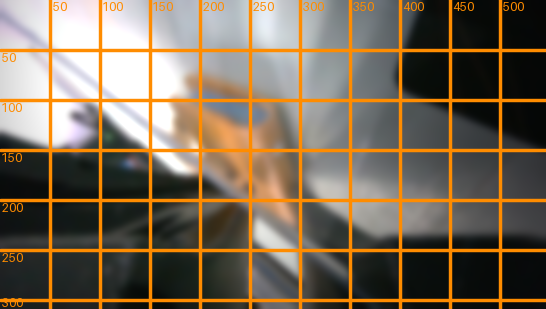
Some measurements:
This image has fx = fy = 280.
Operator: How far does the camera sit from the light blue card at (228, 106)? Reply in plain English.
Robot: Approximately 150 mm.
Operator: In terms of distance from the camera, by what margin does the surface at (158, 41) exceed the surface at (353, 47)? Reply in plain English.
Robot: My estimate is 83 mm.
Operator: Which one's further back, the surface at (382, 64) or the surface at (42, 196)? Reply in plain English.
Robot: The surface at (42, 196).
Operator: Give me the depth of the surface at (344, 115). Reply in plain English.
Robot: Looks like 103 mm.
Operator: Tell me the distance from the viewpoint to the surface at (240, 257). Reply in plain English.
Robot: Roughly 87 mm from the viewpoint.
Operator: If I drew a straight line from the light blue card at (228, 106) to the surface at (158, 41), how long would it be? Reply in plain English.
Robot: Just about 64 mm.
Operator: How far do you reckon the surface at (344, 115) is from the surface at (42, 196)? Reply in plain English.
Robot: Close to 136 mm.
